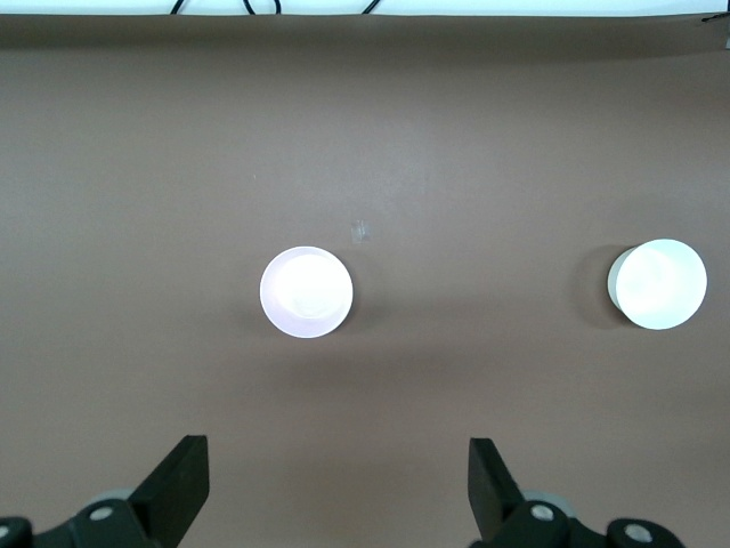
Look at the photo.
The picture puts the surface at (21,224) at a depth of 60.1 cm.
Depth comparison of the surface at (128,530) and the surface at (696,319): the farther is the surface at (696,319).
The camera depth at the surface at (514,65) is 58.0 cm.
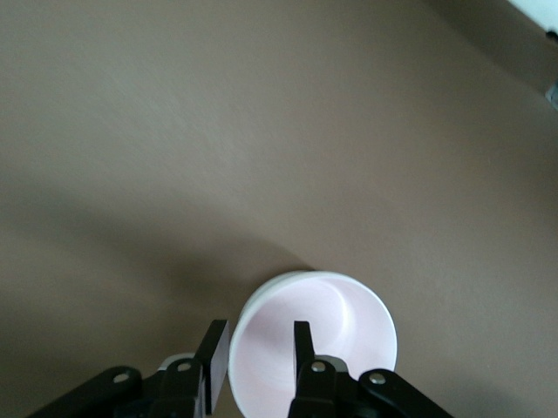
The picture puts the surface at (411,125) at a depth of 28.1 cm.
The camera depth at the surface at (527,177) is 31.5 cm.
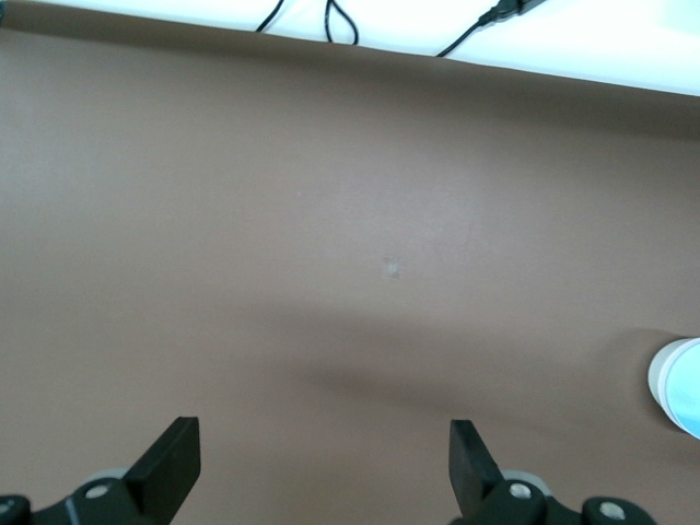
The picture puts the surface at (562,44) at a depth of 52.9 cm.
The camera depth at the surface at (174,76) is 59.5 cm.
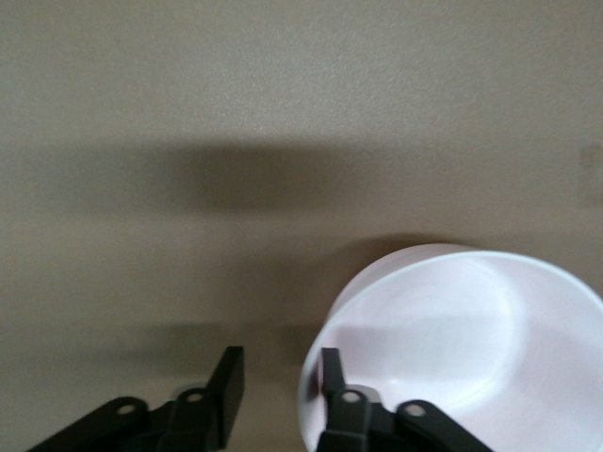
The picture puts the surface at (388,401) at a depth of 18.4 cm.
The camera depth at the surface at (303,380) is 13.8 cm.
